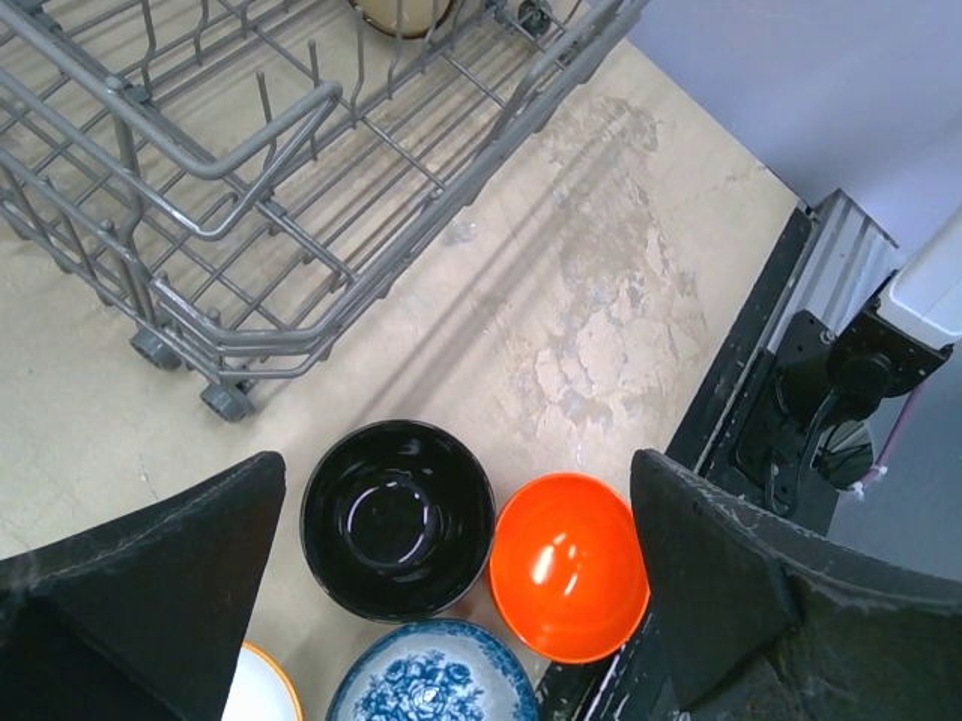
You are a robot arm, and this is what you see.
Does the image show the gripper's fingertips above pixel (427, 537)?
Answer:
Yes.
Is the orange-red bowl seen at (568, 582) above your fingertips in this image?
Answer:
No.
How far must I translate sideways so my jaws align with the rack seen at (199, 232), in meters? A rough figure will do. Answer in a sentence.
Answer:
The horizontal offset in the image from the tool tip to the rack seen at (199, 232) is 0.09m left.
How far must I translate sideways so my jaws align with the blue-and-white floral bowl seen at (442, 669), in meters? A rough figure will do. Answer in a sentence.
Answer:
The horizontal offset in the image from the tool tip to the blue-and-white floral bowl seen at (442, 669) is 0.02m left.
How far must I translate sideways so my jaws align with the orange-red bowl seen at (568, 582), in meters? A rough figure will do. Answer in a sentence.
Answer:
The horizontal offset in the image from the tool tip to the orange-red bowl seen at (568, 582) is 0.06m right.
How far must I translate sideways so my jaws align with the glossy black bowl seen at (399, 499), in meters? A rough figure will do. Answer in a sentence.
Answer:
The horizontal offset in the image from the tool tip to the glossy black bowl seen at (399, 499) is 0.05m left.
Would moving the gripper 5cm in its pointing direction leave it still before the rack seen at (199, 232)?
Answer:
yes
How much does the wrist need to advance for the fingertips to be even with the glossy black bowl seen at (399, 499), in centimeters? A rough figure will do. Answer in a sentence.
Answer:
Ignoring sideways offset, the glossy black bowl seen at (399, 499) is ahead of the fingertips along the gripper's pointing direction by 11cm.
